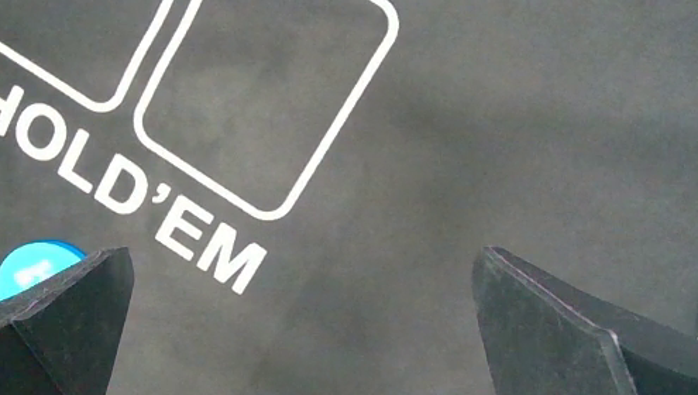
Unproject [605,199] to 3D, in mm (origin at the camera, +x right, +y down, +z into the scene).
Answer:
(90, 1, 220)

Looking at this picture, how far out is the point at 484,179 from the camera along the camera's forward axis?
224mm

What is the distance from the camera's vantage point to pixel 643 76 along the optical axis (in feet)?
0.69

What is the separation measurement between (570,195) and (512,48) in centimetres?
5.6

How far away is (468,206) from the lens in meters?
0.23

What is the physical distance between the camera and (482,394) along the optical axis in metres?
0.24

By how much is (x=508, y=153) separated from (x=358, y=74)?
6.0cm

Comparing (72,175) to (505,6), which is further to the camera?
(72,175)

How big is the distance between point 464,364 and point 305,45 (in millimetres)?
135

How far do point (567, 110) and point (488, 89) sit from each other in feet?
0.09

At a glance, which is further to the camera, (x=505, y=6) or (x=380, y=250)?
(x=380, y=250)

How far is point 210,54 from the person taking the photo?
226 millimetres

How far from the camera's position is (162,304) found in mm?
249

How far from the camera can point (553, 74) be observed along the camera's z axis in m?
0.21

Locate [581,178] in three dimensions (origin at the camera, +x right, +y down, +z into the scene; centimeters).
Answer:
(8.1, -0.7, 22.0)

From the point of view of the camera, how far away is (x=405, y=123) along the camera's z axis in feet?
0.73

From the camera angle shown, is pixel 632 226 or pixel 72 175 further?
pixel 72 175
